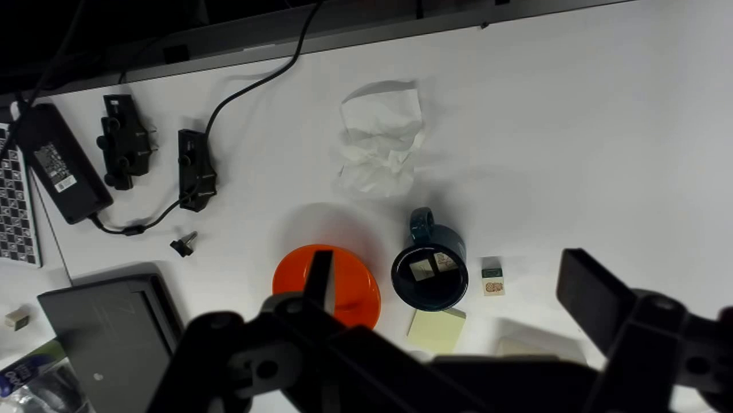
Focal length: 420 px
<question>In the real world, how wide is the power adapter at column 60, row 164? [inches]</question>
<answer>Around 3.6 in, I'd say.</answer>
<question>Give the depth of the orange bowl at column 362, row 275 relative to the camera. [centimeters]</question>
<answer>Somewhere near 65.1 cm.</answer>
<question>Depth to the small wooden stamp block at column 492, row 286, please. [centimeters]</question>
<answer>Its depth is about 60.8 cm.</answer>
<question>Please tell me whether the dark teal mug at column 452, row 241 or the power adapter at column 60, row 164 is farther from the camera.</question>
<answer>Probably the power adapter.</answer>
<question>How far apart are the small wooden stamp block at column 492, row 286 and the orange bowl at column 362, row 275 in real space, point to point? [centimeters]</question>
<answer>Roughly 19.5 cm in a straight line.</answer>
